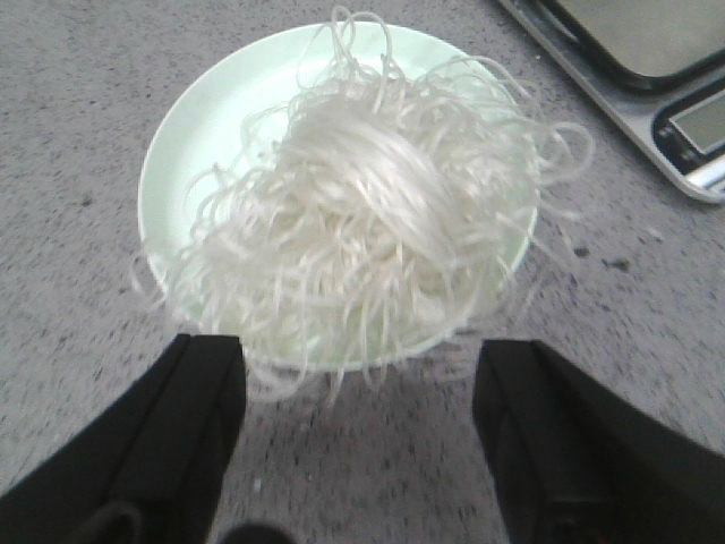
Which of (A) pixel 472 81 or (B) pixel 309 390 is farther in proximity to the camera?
(A) pixel 472 81

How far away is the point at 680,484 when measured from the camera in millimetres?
66

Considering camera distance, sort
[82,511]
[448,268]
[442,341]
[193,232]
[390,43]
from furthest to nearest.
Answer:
[390,43] → [193,232] → [442,341] → [448,268] → [82,511]

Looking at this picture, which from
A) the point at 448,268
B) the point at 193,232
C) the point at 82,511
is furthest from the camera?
the point at 193,232

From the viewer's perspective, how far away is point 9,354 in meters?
0.250

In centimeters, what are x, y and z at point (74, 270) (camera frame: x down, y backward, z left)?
(1.1, -26.6, 13.7)

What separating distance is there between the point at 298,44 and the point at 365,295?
16.5 cm

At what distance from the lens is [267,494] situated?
0.217 metres

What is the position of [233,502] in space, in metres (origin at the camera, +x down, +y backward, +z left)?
(0.099, -0.216, 0.050)

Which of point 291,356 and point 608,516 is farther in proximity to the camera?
point 291,356

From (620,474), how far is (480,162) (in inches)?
6.62

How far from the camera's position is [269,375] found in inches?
9.33

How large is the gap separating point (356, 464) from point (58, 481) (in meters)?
0.162

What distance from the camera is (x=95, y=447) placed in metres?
0.078

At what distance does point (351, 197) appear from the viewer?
19.5 cm

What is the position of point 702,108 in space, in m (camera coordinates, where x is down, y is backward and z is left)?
(-0.063, -0.255, -0.154)

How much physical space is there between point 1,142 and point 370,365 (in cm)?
24.1

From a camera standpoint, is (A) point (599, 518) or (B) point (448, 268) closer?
(A) point (599, 518)

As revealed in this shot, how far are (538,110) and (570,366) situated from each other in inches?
8.58

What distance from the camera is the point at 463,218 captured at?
0.196m

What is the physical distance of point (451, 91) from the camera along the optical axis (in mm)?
274

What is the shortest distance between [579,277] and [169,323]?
18.4 centimetres

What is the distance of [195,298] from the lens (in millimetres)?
236
